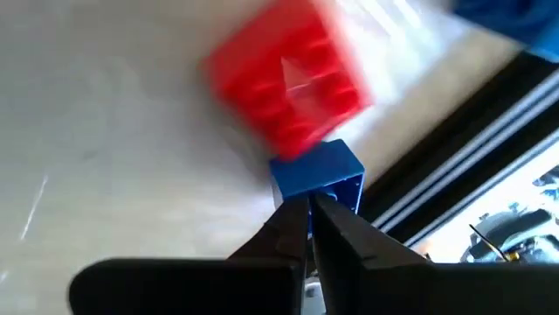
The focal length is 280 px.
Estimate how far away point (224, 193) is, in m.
0.115
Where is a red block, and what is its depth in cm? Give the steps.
Location: (284, 77)
Opposite edges: (250, 22), (335, 127)
Size in the image = √((335 − 250)² + (127 − 22)²) = 135 px
Real size ≈ 3.8 cm
Distance = focal length × real size / size in the image = 280 × 3.8 / 135 = 7.9 cm
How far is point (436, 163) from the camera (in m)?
0.143
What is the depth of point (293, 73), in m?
0.077
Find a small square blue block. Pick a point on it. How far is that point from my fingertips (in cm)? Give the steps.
Where the fingertips would meet: at (306, 204), depth ≈ 10.9 cm
Small square blue block: at (328, 170), depth ≈ 9.9 cm
Ahead = object depth − fingertip depth = 9.9 − 10.9 = -1.0 cm
Right of the fingertips ≈ 0.7 cm
Down from the fingertips ≈ -1.4 cm
Total distance = √(ahead² + right² + down²) = √((-1.0)² + 0.7² + (-1.4)²) = 1.9 cm
